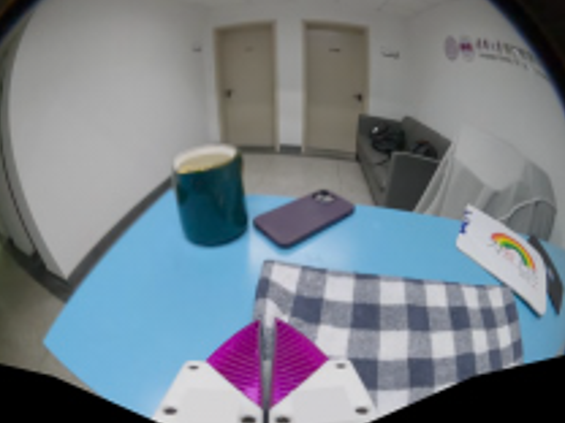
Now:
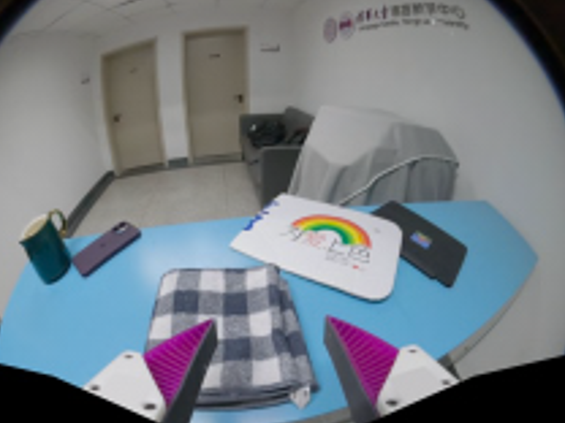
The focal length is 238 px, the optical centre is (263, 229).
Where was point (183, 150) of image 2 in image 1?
[297, 138]
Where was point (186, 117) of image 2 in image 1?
[303, 106]
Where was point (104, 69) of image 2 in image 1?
[217, 42]
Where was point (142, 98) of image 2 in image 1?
[258, 79]
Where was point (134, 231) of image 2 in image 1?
[346, 205]
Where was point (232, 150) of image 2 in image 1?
[345, 148]
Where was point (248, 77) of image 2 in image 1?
[369, 78]
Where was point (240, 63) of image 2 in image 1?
[361, 62]
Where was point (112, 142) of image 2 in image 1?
[222, 116]
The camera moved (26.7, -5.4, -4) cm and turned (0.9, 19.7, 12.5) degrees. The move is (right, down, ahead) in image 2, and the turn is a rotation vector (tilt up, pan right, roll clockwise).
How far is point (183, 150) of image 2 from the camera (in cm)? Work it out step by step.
In image 1: (297, 138)
Lens distortion: too large to triangulate
Depth: about 335.8 cm
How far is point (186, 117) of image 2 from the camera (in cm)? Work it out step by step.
In image 1: (303, 106)
Lens distortion: too large to triangulate
Depth: about 310.6 cm
